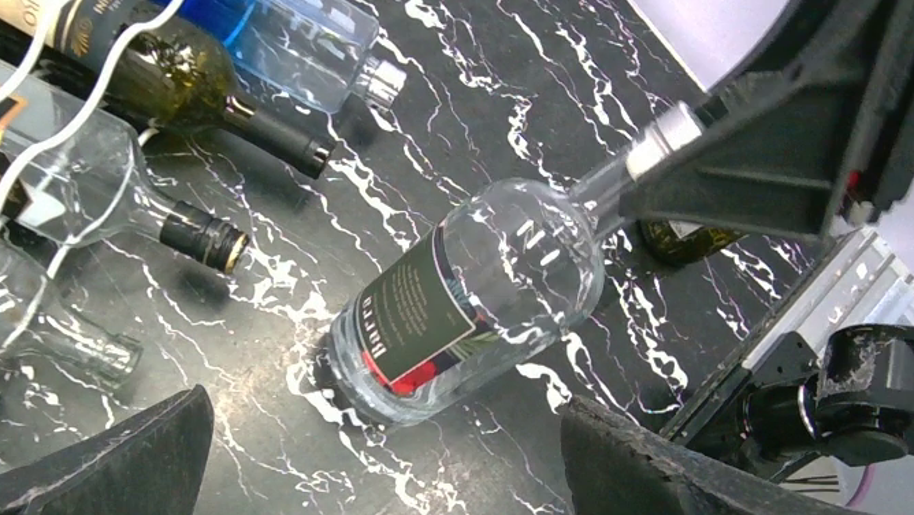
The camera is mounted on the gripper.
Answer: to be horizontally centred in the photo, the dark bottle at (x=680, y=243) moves left.
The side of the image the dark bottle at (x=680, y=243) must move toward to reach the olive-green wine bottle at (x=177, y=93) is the left.
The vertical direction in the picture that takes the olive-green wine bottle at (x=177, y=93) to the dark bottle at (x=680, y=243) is down.
